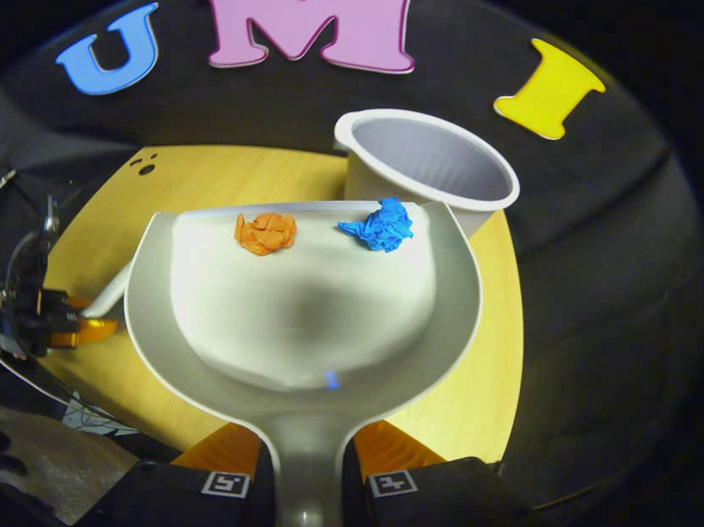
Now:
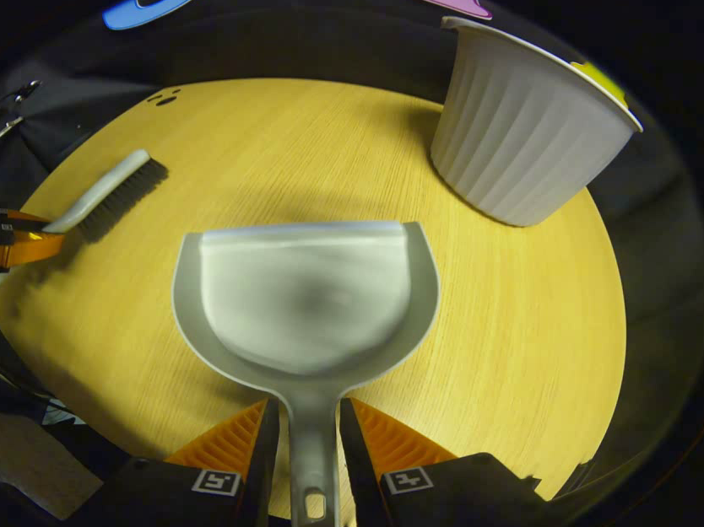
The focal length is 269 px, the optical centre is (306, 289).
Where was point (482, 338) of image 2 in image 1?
hidden
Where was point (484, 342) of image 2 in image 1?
hidden
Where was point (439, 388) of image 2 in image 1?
hidden
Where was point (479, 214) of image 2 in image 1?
hidden
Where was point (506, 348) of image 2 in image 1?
hidden
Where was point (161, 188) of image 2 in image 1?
hidden
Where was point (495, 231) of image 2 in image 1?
hidden
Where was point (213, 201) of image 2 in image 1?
hidden
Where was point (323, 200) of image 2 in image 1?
hidden
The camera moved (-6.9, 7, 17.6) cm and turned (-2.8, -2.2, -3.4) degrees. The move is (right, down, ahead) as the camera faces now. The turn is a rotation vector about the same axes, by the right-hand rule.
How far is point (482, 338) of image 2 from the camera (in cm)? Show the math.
Match in image 1: hidden, so can't triangulate
Depth by eye: about 20.2 cm
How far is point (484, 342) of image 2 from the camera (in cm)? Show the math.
Match in image 1: hidden, so can't triangulate
Depth by eye: about 20.0 cm
